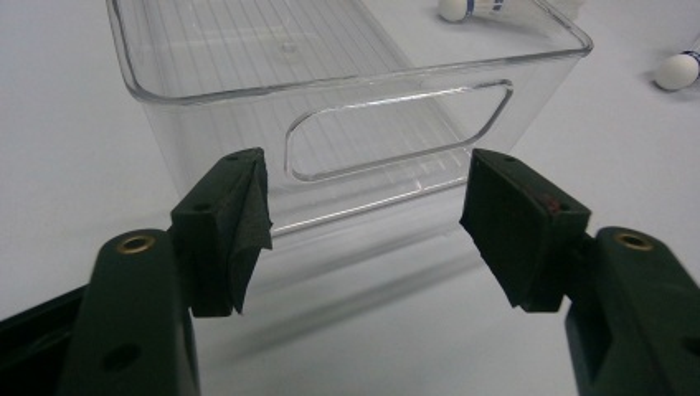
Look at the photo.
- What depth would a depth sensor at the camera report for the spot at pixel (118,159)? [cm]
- About 16.4 centimeters
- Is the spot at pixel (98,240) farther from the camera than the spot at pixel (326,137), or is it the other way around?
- The spot at pixel (326,137)
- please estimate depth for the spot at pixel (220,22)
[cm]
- About 23.6 centimeters
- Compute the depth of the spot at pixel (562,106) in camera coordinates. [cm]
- About 24.9 centimeters
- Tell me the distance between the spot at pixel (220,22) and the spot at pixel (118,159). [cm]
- About 12.4 centimeters
